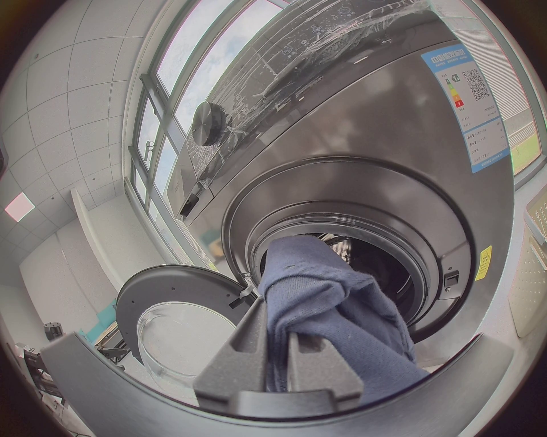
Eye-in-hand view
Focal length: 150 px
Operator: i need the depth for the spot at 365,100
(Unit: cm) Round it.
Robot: 9
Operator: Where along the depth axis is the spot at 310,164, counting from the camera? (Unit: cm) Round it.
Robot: 14
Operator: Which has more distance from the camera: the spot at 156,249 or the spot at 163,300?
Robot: spot at 156,249
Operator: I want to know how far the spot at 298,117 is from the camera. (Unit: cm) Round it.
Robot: 12
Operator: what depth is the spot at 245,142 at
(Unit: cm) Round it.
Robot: 16
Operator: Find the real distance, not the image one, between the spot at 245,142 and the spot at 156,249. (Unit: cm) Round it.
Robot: 373
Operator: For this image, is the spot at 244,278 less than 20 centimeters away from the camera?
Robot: No.
